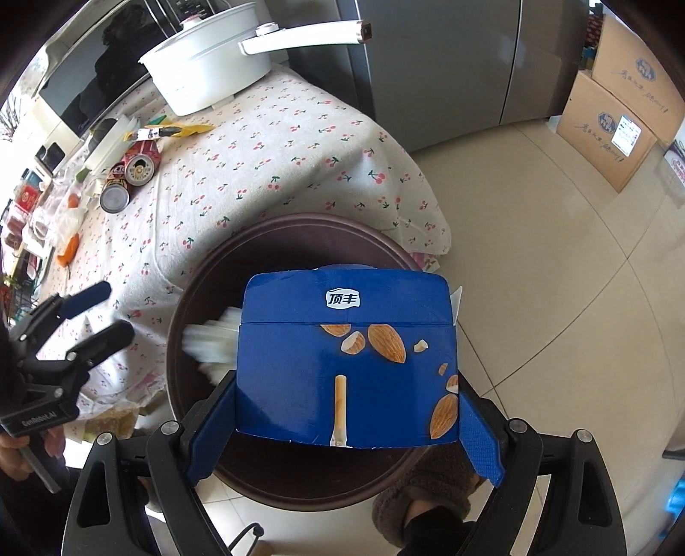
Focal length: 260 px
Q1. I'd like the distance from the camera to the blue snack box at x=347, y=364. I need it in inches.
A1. around 3.8 inches

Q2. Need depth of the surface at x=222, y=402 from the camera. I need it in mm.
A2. around 86 millimetres

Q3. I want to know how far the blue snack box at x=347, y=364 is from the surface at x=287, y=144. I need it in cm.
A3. around 23.8 centimetres

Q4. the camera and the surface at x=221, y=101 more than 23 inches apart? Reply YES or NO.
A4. NO

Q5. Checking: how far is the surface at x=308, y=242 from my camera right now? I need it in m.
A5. around 0.258 metres

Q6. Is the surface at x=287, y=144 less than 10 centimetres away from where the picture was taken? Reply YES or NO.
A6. NO

